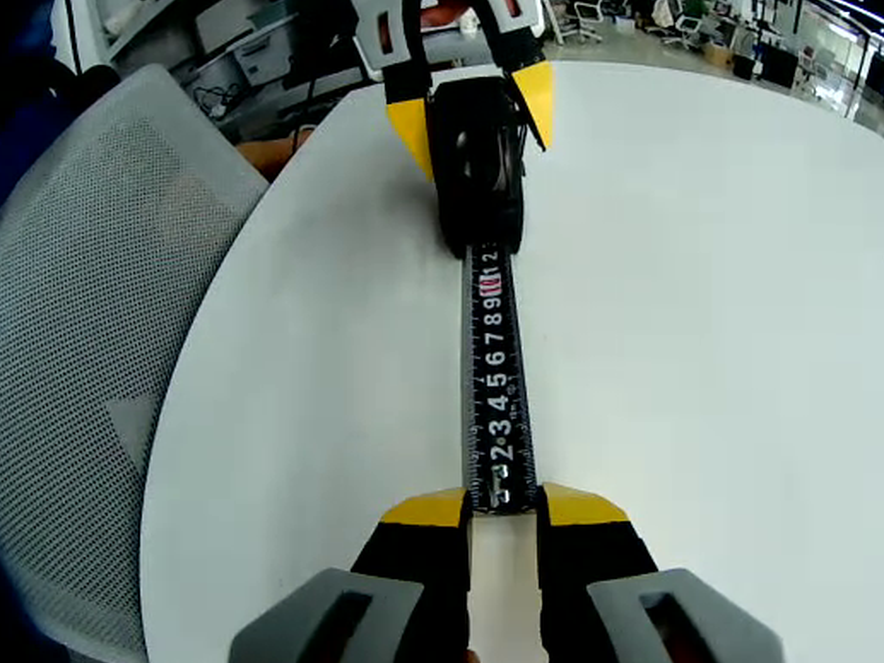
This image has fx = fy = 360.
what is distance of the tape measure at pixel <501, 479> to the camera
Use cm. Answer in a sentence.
That's 11.5 cm.
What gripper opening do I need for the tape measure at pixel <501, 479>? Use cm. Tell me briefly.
2.3 cm or so.
